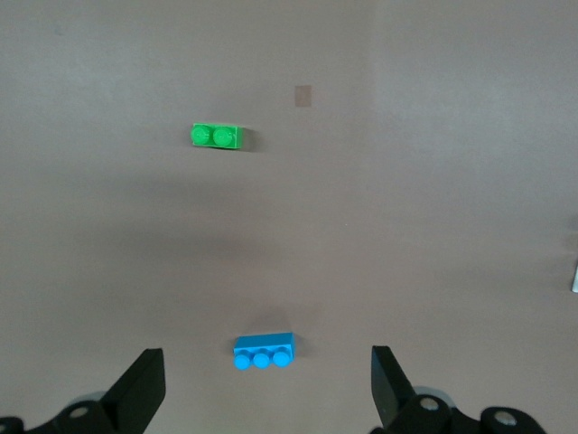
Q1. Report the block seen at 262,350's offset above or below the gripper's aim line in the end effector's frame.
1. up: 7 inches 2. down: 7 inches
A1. 2

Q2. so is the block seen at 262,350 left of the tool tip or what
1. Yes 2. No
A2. 1

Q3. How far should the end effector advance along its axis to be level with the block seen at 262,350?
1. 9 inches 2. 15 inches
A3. 2

